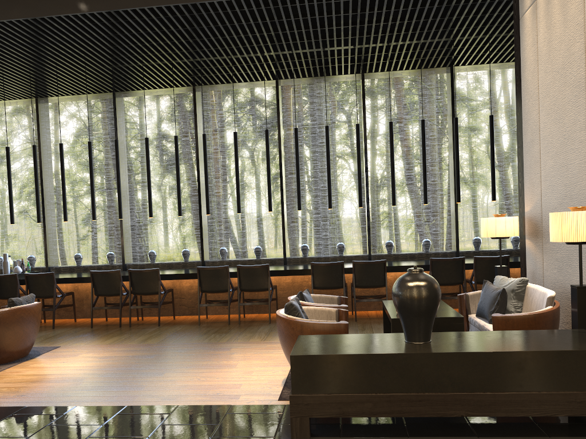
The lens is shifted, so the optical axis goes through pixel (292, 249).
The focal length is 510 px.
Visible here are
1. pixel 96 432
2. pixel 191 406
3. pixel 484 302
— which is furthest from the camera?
pixel 484 302

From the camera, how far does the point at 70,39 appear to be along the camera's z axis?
672cm

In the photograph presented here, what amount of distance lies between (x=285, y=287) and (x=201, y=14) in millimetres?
4012

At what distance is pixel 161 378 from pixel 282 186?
5.07m

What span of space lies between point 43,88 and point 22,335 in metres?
5.35

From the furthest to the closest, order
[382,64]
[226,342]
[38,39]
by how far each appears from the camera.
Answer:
[382,64], [38,39], [226,342]

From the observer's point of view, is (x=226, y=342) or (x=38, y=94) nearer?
(x=226, y=342)

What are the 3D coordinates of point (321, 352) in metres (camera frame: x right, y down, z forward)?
(0.18, 0.63, 3.09)

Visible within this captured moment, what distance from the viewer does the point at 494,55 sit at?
8252mm

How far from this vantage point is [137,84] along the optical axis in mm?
8906

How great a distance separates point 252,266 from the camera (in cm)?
702

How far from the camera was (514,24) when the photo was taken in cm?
542

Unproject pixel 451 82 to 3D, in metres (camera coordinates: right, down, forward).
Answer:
(2.69, -2.85, 8.60)

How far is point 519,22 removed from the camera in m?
5.35

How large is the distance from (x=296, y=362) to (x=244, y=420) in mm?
688

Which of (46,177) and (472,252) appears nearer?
(472,252)

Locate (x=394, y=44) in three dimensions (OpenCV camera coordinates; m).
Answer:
(1.61, -3.27, 8.09)

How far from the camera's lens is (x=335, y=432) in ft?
10.3

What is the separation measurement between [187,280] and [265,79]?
3.75m

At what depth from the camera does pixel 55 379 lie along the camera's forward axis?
184 inches

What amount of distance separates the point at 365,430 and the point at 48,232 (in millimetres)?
8263

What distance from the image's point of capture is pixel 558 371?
290 cm

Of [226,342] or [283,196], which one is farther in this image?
[283,196]
